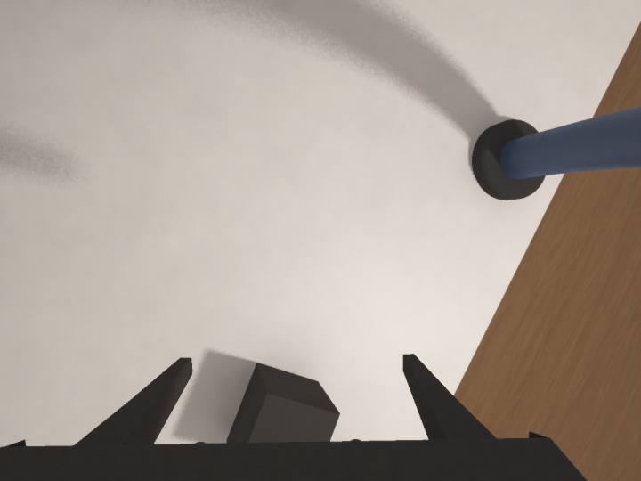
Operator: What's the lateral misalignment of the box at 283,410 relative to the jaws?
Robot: In the left-right direction, the box is displaced from the claw by 2.1 cm left.
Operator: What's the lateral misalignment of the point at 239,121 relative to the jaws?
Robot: In the left-right direction, the point at 239,121 is displaced from the claw by 6.9 cm left.
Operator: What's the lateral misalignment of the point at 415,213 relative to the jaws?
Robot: In the left-right direction, the point at 415,213 is displaced from the claw by 11.5 cm right.
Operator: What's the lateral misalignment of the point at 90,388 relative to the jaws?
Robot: In the left-right direction, the point at 90,388 is displaced from the claw by 19.9 cm left.
